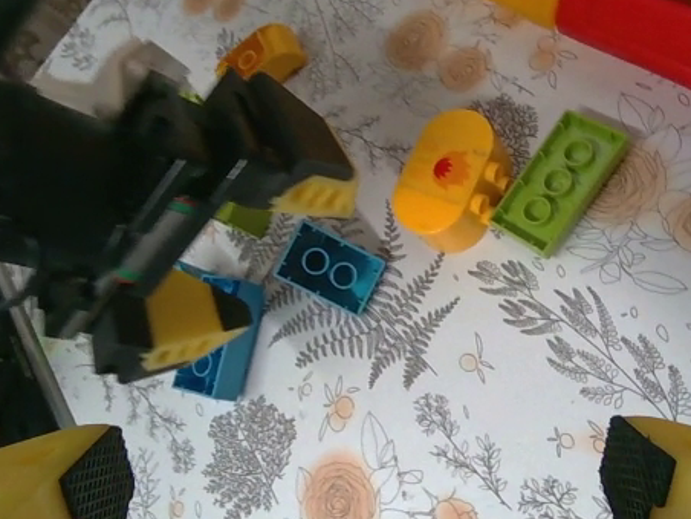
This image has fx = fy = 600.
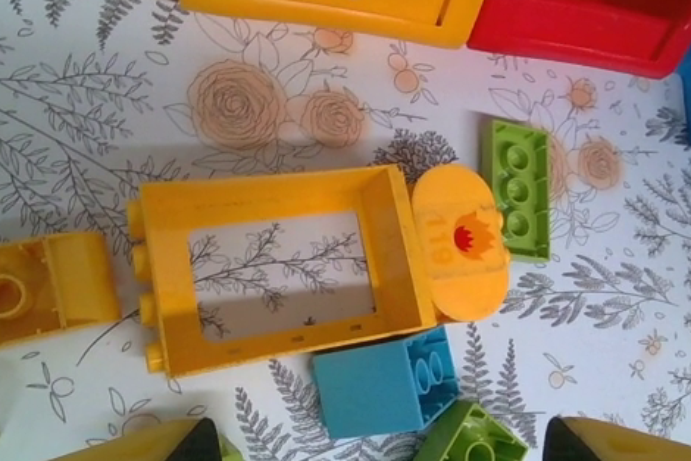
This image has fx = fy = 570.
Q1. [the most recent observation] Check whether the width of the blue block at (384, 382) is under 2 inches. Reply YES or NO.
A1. YES

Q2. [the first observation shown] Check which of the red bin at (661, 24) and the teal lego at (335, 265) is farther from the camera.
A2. the teal lego

